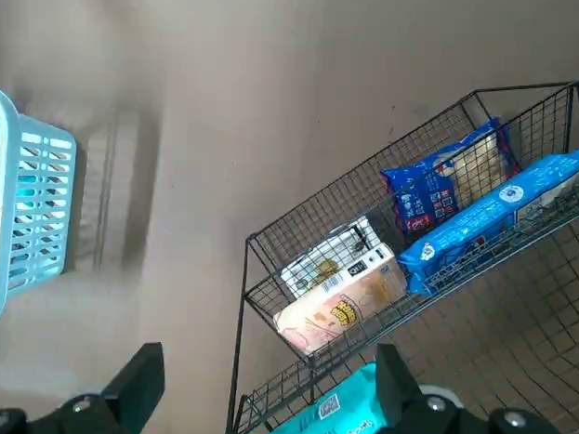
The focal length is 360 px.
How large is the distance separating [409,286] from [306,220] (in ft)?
0.731

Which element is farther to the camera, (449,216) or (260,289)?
(260,289)

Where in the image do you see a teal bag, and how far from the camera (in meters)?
(337, 409), 0.228 meters

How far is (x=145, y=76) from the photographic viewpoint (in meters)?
0.606

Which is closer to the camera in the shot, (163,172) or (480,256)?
(480,256)

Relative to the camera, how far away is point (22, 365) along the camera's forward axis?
66.0 cm

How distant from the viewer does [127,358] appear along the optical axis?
644 millimetres

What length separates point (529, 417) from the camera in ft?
0.289

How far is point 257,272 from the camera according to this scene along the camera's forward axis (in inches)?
24.15

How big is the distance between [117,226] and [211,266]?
0.589ft

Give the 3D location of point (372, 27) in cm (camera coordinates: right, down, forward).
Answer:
(13.2, -30.2, 57.1)

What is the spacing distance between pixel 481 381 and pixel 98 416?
0.668 metres

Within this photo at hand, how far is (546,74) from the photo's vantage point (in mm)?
554

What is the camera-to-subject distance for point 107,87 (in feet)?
2.006

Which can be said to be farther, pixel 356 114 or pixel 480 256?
pixel 356 114

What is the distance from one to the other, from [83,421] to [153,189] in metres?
0.570

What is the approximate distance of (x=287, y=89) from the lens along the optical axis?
0.589m

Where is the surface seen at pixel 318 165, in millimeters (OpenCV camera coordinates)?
(48, -84, 594)
